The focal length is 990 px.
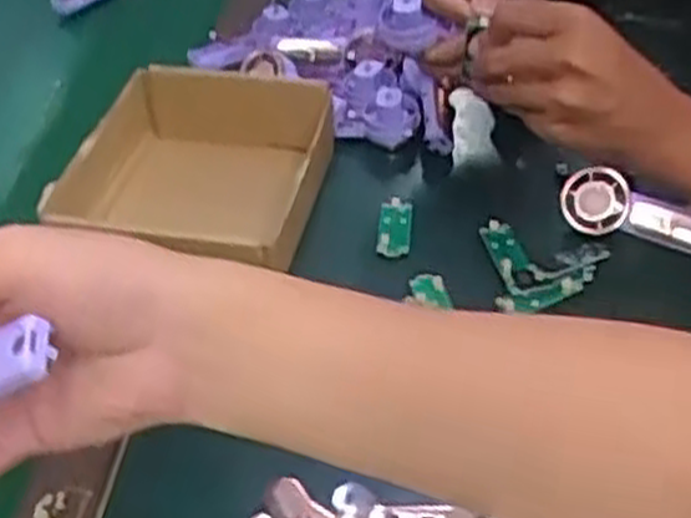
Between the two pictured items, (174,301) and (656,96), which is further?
(656,96)

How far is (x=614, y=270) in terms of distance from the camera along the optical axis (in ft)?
1.886

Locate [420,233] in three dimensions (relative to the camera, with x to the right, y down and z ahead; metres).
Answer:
(0.045, -0.015, 0.594)

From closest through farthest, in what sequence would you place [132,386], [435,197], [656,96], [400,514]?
[132,386]
[400,514]
[656,96]
[435,197]

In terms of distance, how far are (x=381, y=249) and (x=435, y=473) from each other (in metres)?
0.214

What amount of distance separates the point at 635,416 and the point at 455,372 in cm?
7.0

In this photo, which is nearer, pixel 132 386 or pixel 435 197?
pixel 132 386

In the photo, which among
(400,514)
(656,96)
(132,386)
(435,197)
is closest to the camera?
(132,386)

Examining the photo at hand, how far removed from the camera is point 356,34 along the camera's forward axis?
27.54 inches

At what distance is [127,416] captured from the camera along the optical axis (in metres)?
0.383

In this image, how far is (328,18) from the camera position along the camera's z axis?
74.6 centimetres

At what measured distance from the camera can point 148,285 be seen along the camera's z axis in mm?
373

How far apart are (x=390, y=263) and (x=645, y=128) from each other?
0.528 feet

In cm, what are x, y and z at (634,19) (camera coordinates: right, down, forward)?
(21.4, -17.8, 74.0)

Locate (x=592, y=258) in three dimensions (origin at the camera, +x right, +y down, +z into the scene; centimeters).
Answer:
(14.2, 0.0, 57.5)

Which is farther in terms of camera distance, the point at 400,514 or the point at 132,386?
the point at 400,514

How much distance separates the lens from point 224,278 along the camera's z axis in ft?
1.286

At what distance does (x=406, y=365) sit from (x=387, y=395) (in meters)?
0.014

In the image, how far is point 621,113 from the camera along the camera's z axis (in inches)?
21.52

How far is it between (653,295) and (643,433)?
212 mm

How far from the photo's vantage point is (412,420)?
1.274 feet

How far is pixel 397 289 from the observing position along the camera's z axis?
1.890 feet

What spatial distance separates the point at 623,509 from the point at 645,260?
223 millimetres
